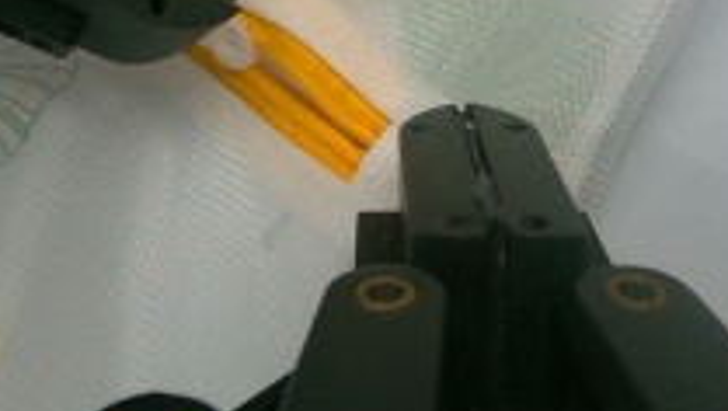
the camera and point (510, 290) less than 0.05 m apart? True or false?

False.

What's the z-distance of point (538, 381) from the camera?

0.074 m.

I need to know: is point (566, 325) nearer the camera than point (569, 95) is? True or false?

True.

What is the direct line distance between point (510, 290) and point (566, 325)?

0.006 m.

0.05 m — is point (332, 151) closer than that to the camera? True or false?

False.

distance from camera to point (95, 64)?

0.138 m.

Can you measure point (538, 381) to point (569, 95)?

0.053 m.

